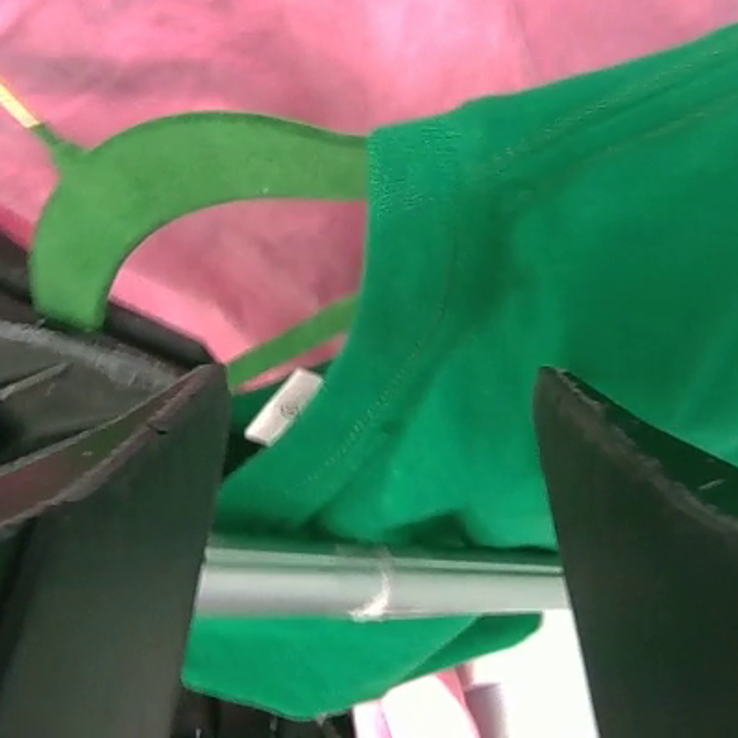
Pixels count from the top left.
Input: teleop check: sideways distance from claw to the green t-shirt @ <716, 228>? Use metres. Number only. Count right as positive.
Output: +0.067
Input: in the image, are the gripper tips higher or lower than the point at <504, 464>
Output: higher
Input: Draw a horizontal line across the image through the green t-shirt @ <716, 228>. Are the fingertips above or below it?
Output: below
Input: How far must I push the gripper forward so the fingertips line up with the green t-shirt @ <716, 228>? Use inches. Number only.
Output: 0.8
